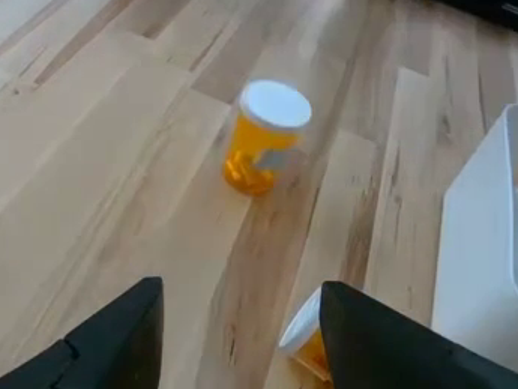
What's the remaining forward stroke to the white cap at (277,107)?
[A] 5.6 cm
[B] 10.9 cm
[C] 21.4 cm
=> [C] 21.4 cm
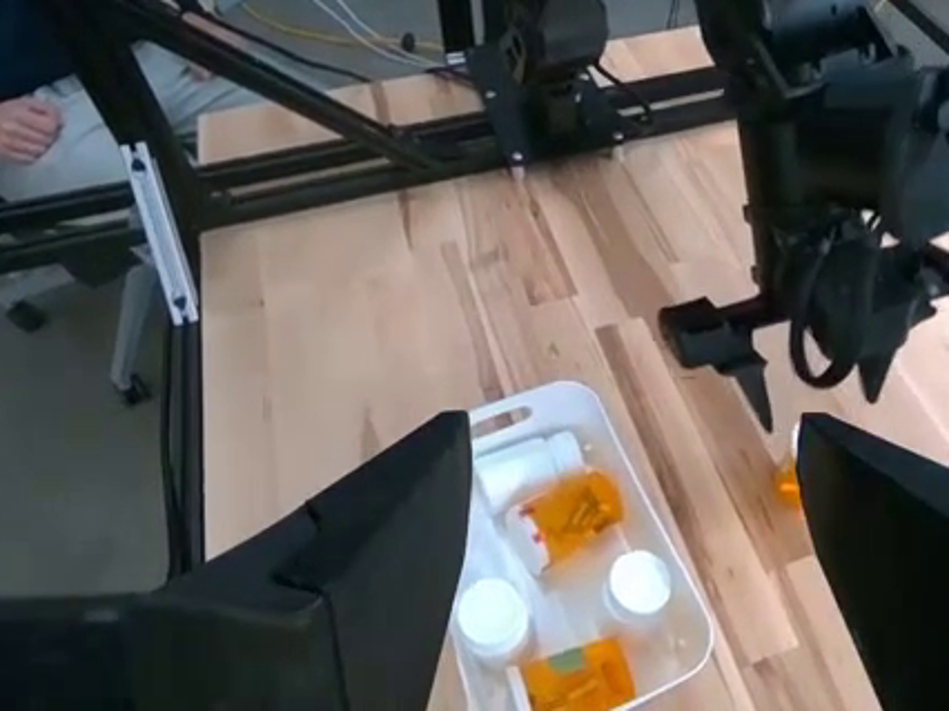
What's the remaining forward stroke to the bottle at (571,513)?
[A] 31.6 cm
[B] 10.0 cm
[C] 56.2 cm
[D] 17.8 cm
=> [A] 31.6 cm
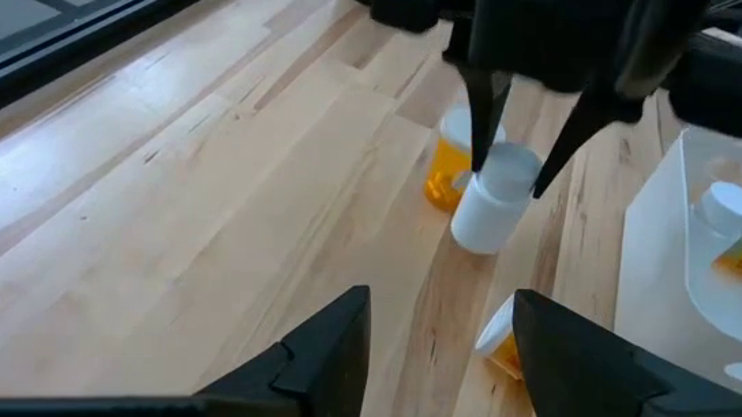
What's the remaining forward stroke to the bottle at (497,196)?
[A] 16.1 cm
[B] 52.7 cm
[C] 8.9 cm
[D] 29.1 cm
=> [A] 16.1 cm
